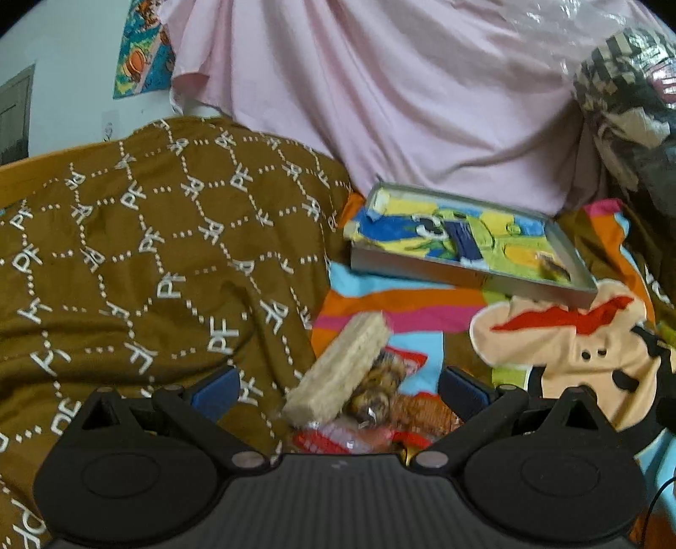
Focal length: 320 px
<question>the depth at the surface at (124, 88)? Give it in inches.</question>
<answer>20.1 in</answer>
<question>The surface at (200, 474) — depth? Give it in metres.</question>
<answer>0.052 m</answer>
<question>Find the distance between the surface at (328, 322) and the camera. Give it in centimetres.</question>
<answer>33.2 cm</answer>
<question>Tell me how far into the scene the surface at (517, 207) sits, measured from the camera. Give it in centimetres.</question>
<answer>53.2 cm</answer>
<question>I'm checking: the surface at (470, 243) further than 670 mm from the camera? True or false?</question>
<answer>false</answer>
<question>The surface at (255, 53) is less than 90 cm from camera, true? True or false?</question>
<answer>true</answer>
